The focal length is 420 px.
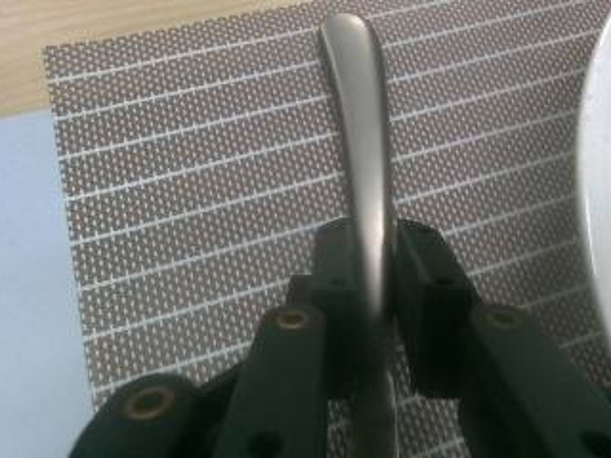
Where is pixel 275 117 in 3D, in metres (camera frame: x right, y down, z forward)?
(-0.008, -0.033, 0.122)

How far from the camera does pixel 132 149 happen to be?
0.120m

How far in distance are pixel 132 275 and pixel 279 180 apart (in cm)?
4.6

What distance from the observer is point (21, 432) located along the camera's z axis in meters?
0.102

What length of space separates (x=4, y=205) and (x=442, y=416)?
0.125m

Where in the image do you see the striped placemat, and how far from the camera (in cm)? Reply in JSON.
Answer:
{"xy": [216, 191], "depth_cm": 11.6}

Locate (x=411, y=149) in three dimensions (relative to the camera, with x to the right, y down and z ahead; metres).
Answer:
(0.031, -0.023, 0.119)

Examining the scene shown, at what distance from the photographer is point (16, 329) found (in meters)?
0.108

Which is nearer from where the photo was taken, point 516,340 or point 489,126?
point 516,340

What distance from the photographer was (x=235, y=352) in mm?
106

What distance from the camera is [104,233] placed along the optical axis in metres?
0.114

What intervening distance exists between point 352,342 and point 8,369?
0.285 ft

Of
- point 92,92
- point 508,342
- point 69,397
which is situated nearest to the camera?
point 508,342

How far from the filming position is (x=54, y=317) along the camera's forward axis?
0.109 m

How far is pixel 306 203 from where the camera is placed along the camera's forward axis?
0.378 feet

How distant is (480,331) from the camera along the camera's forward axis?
66 millimetres

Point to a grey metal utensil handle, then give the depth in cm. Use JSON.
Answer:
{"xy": [359, 115], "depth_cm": 11.7}

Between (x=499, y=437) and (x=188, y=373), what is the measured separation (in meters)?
0.073

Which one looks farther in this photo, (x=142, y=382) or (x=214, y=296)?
(x=214, y=296)
